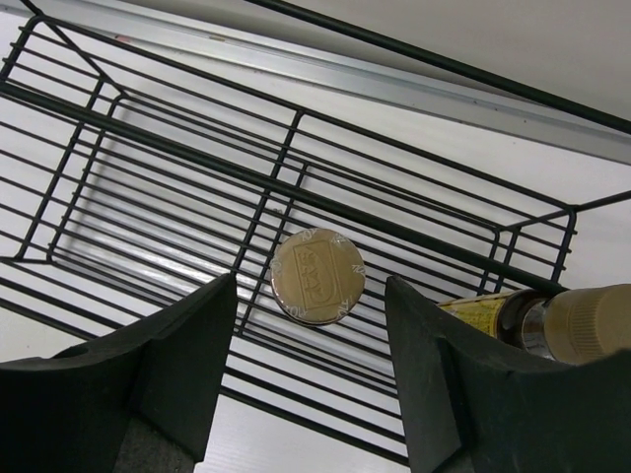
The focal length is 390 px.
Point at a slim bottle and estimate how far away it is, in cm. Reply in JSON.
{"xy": [317, 276], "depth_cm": 11.2}
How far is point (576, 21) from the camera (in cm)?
30.4
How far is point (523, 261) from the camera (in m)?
0.405
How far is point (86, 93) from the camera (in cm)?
41.8
